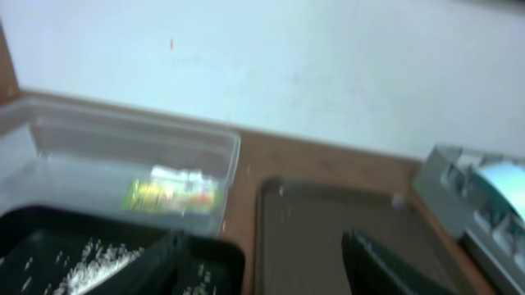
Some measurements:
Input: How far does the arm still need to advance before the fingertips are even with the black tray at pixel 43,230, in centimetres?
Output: Something like 17 cm.
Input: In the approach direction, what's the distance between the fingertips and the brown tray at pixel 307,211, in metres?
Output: Roughly 0.28 m ahead of the tips.
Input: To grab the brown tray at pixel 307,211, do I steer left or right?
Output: Going by the photo, right.
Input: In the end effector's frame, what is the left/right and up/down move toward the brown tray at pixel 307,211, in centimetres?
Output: Move the gripper 7 cm to the right and 22 cm down.
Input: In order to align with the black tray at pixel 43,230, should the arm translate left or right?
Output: The answer is left.
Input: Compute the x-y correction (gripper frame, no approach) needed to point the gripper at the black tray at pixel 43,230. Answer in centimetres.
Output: The sideways and vertical offset from the gripper's axis to the black tray at pixel 43,230 is 27 cm to the left and 16 cm down.
